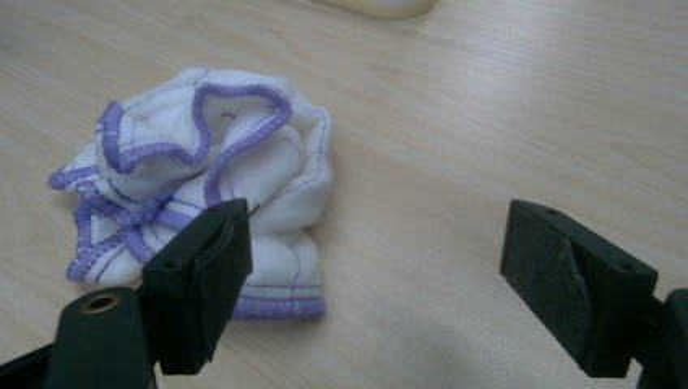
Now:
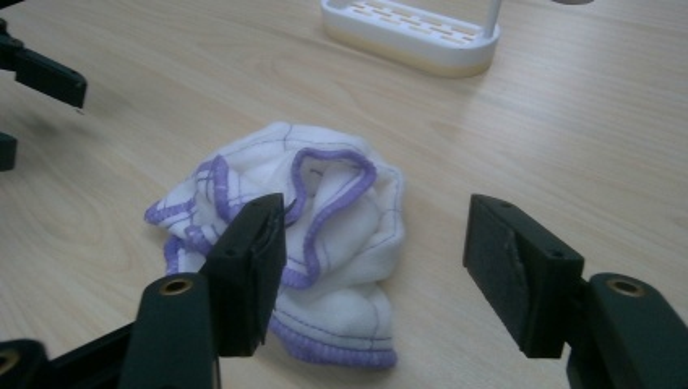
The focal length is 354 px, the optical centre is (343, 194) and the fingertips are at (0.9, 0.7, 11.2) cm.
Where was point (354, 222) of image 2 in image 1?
[268, 164]
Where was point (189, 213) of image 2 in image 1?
[99, 174]
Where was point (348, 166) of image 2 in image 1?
[263, 106]
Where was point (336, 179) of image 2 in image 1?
[249, 119]
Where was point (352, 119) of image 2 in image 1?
[286, 66]
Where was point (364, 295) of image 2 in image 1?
[286, 243]
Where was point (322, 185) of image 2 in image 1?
[232, 127]
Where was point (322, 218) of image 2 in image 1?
[225, 158]
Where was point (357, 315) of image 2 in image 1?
[275, 262]
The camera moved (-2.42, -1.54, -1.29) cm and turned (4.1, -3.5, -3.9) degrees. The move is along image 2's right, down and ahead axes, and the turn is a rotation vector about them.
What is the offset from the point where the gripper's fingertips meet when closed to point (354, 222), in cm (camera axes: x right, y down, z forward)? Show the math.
Same point in image 1: (268, 164)
Lens distortion: small
With the camera's turn undone = (268, 164) rotated by (-4.1, 3.5, 3.9) degrees = (292, 185)
Parallax in x = 292 - 354 = -62 px
Pixels from centre = 292 - 343 = -51 px
Depth = (focal length * move right - pixels from centre * move ahead) / parallax = (354 * (-2.42) - (-51) * (-1.29)) / (-62) = (-856.68 - 65.79) / (-62) = -922.47 / (-62) = 14.9 cm
Right of the camera = (x - centre x) * depth / focal length = (354 - 343) * 14.9 / 354 = 0.5 cm
Down from the camera = (y - centre y) * depth / focal length = (222 - 194) * 14.9 / 354 = 1.2 cm
From the fingertips = (right, down, depth) - fingertips = (0.5, 1.2, 14.9) - (0.9, 0.7, 11.2) = (-0.4, 0.5, 3.7) cm
Between the fingers? no
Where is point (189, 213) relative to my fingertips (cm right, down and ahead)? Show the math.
Same point in image 1: (99, 174)
Lens distortion: small
With the camera's turn undone = (99, 174) rotated by (-4.1, 3.5, 3.9) degrees = (131, 184)
Parallax in x = 131 - 189 = -58 px
Pixels from centre = 131 - 343 = -212 px
Depth = (focal length * move right - pixels from centre * move ahead) / parallax = (354 * (-2.42) - (-212) * (-1.29)) / (-58) = (-856.68 - 273.48) / (-58) = -1130.16 / (-58) = 19.5 cm
Right of the camera = (x - centre x) * depth / focal length = (189 - 343) * 19.5 / 354 = -8.5 cm
Down from the camera = (y - centre y) * depth / focal length = (213 - 194) * 19.5 / 354 = 1.0 cm
From the fingertips = (right, down, depth) - fingertips = (-8.5, 1.0, 19.5) - (0.9, 0.7, 11.2) = (-9.4, 0.3, 8.3) cm
Between the fingers? no
